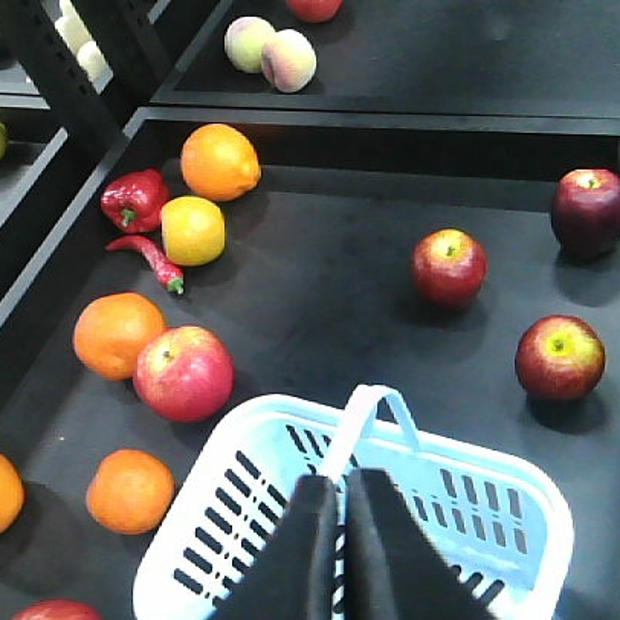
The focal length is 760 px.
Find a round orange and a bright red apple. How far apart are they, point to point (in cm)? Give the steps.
Round orange: pixel (116, 335), depth: about 78.3 cm
Bright red apple: pixel (185, 374), depth: about 72.2 cm
Difference in the image plane: about 9.0 cm
Depth difference = 78.3 - 72.2 = 6.1 cm
Straight-line distance = sqrt(difference in the image plane^2 + depth difference^2) = sqrt(9.0^2 + 6.1^2) = 10.9 cm
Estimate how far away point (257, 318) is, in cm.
84.6
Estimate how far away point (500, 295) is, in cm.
77.4
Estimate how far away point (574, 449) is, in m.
0.659
